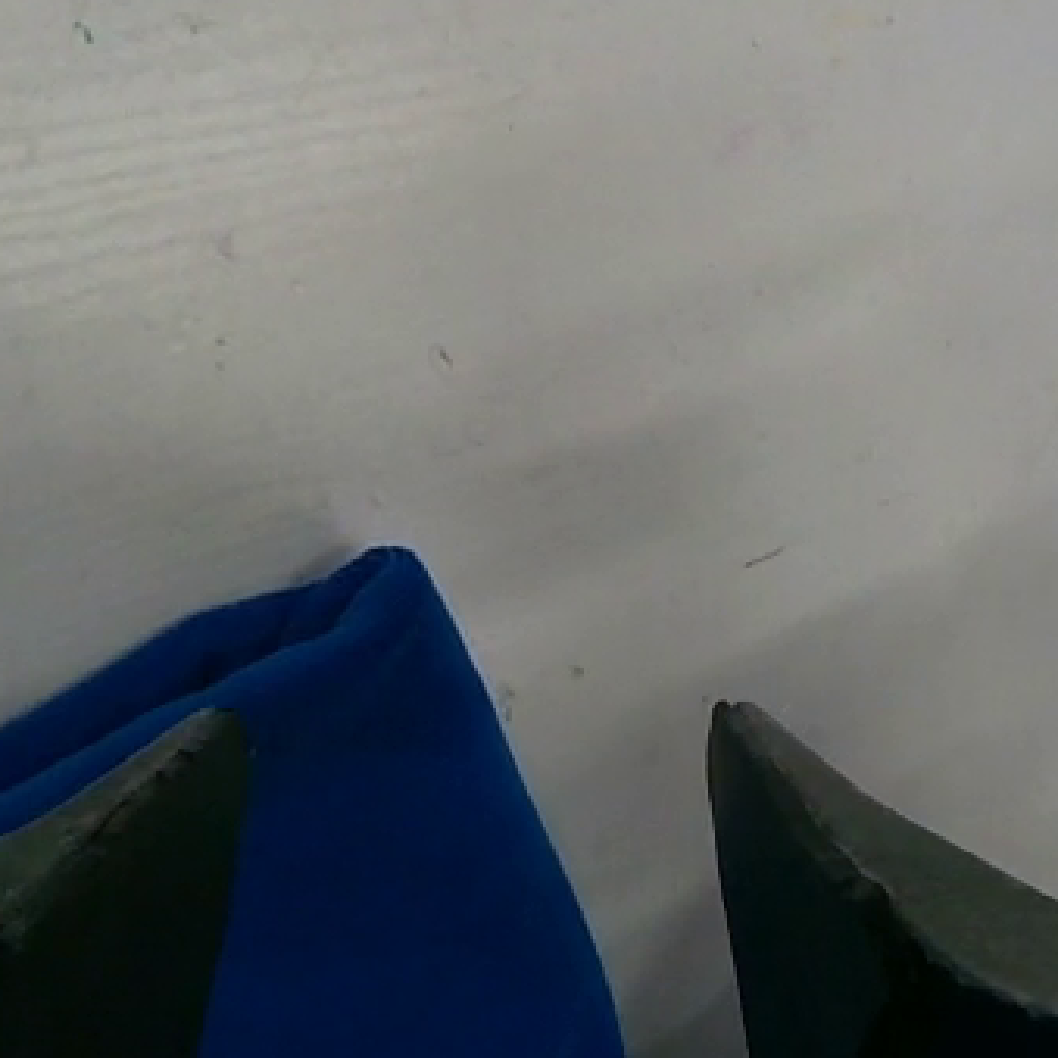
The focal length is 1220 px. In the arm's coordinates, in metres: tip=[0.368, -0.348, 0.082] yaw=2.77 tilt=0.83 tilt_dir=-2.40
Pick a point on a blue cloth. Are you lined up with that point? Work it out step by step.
Blue cloth: at (413, 1047)
Going straight down, the gripper lands at: (350, 637)
Offset right in the image ~ 0.012 m
Offset up in the image ~ -0.074 m
Image right, in the arm's axes = (cos(yaw), sin(yaw)) = (cos(2.77), sin(2.77)) = (-0.932, 0.363)
Image up, in the arm's axes = (-sin(yaw), cos(yaw)) = (-0.363, -0.932)
Move = offset right * image right + offset up * image up = 0.012 * (-0.932, 0.363) + (-0.074) * (-0.363, -0.932) = (0.016, 0.073) m
Goal = tip + move = (0.368, -0.348) + (0.016, 0.073) = (0.384, -0.275) m
Length of the move = sqrt(0.016**2 + 0.073**2) = 0.075 m
Lined up (within 0.02 m)? 0.075 >= 0.02, so no
